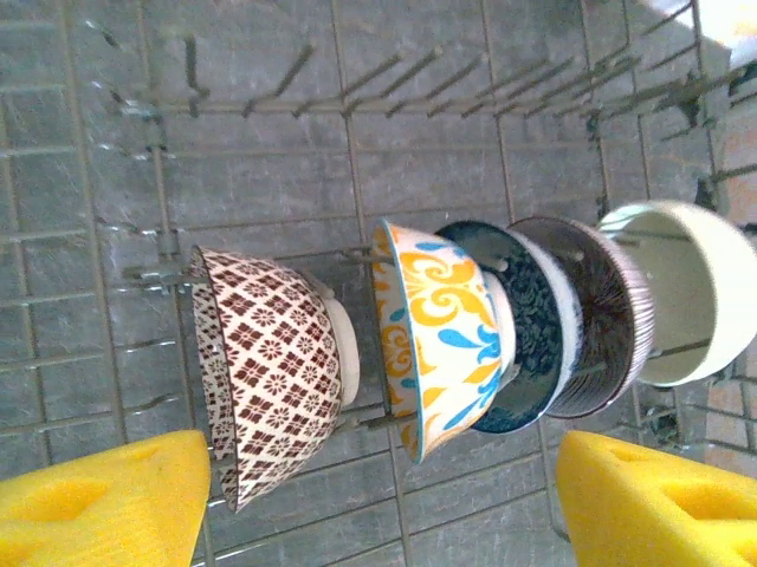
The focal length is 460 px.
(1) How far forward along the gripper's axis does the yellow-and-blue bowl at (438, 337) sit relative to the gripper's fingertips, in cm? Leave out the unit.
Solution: 8.5
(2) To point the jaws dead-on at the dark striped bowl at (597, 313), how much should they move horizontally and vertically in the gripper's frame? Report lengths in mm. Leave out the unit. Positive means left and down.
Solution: [-102, 39]
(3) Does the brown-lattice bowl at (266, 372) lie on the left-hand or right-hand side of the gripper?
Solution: left
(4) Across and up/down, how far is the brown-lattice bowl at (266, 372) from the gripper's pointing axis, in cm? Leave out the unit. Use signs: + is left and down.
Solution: [4.1, 2.7]
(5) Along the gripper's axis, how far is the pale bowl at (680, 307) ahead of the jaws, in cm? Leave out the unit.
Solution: 15.2
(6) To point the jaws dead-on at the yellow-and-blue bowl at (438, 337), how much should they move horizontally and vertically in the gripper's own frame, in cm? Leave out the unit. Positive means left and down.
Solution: [-2.1, 2.7]
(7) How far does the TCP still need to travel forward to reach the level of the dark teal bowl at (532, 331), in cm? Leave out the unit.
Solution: 11.2
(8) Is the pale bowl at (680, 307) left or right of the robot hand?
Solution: right
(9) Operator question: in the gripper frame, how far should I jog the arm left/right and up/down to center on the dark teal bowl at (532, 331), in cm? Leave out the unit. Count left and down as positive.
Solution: [-6.8, 4.2]
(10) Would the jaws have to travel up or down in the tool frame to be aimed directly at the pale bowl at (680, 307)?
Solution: down
